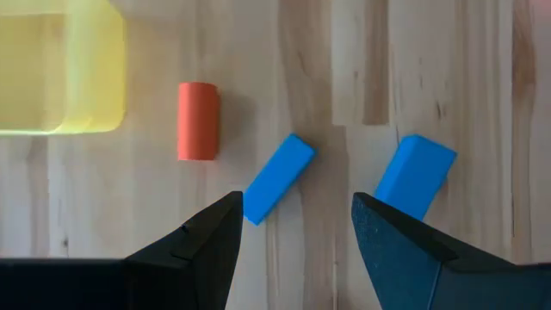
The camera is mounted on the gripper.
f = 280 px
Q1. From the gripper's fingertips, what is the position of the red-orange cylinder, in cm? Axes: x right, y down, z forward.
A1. -6.9, -6.4, 10.1

